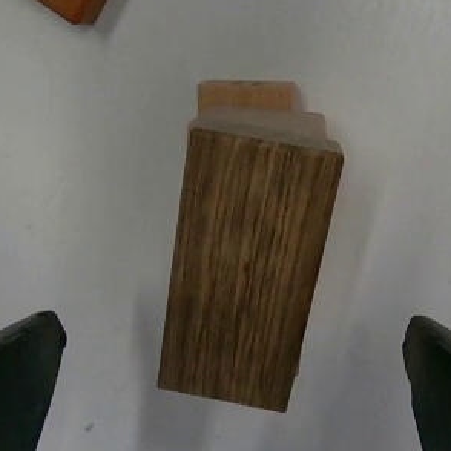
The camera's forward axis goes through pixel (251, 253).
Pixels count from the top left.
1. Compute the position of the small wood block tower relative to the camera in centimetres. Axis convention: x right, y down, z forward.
(-0.1, 0.2, 12.1)
